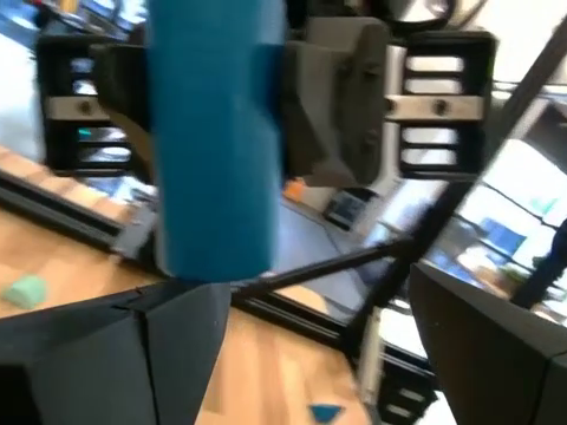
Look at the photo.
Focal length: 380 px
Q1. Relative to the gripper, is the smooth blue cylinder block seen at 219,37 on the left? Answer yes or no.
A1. yes

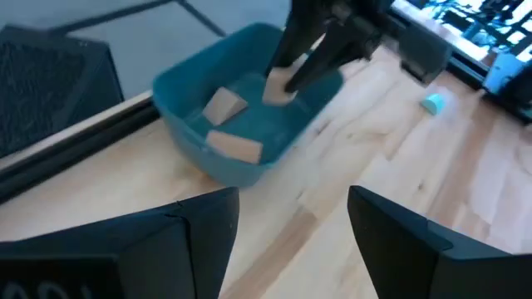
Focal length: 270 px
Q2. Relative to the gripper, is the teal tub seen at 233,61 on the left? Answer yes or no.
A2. yes

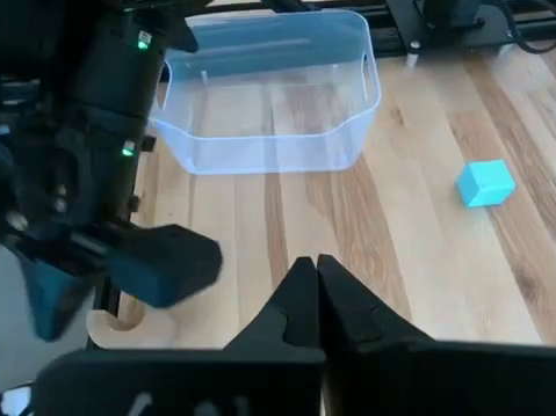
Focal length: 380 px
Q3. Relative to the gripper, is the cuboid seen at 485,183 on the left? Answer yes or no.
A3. no

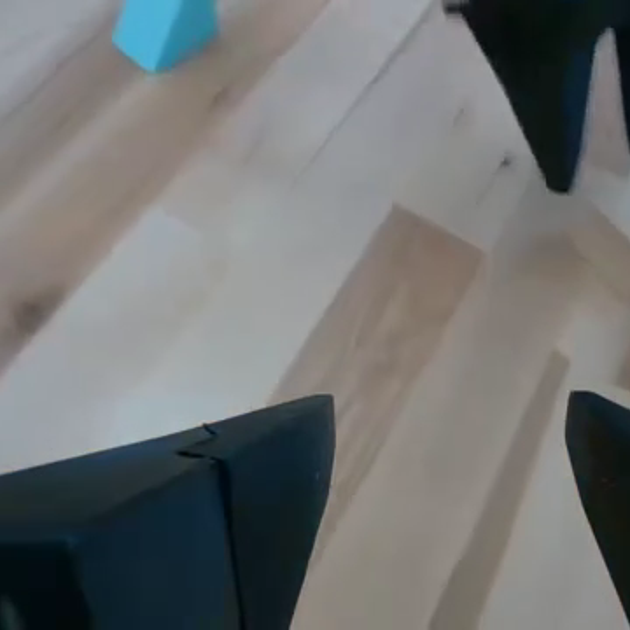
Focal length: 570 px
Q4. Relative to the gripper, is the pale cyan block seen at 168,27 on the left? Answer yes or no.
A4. yes

